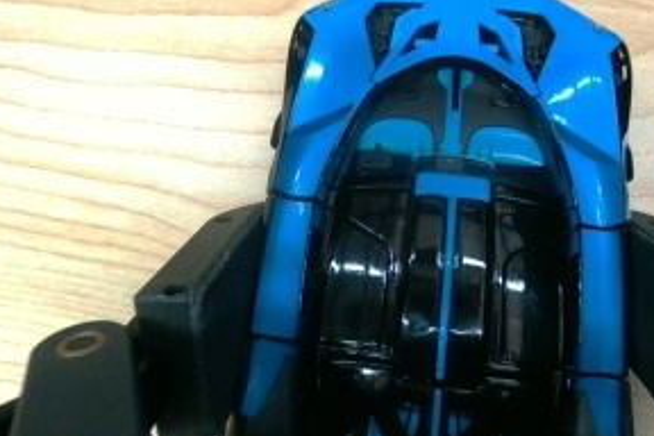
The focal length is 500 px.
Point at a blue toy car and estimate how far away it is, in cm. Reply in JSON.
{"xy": [434, 378], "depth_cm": 7.3}
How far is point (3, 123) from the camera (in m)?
0.123
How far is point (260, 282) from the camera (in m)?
0.078
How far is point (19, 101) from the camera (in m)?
0.125
